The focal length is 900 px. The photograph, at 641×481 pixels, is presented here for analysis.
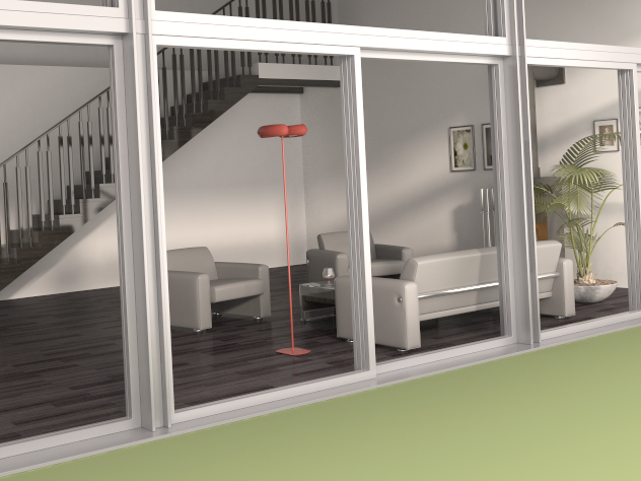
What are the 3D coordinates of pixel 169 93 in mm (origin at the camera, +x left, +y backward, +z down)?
(2153, -12648, -2096)

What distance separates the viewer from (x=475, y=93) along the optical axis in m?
11.4

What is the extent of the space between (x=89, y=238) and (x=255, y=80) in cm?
315

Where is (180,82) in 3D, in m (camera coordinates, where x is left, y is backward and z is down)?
(2.02, -12.75, -2.27)

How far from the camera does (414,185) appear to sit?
12.4 meters

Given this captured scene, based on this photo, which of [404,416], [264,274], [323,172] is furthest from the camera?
[323,172]

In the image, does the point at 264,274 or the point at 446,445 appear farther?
the point at 264,274

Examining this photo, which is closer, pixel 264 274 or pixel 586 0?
pixel 264 274

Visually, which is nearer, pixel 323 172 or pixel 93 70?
pixel 93 70

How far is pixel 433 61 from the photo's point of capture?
21.4 feet

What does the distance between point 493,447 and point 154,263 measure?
2.02m

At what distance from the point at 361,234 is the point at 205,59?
8.91 metres

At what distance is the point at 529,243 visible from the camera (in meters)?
7.07

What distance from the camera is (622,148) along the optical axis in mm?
8088

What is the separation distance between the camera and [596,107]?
399 inches

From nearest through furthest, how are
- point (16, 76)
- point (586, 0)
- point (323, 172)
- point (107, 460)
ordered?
1. point (107, 460)
2. point (586, 0)
3. point (16, 76)
4. point (323, 172)

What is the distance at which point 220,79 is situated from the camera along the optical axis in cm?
1260

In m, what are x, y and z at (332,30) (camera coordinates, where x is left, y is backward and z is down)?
(-0.08, -5.77, -1.36)

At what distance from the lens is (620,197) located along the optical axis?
32.9 feet

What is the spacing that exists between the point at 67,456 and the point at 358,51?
3.12m

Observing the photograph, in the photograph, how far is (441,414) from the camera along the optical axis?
5.22m

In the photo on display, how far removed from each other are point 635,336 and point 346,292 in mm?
2274

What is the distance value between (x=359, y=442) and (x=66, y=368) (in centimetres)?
299
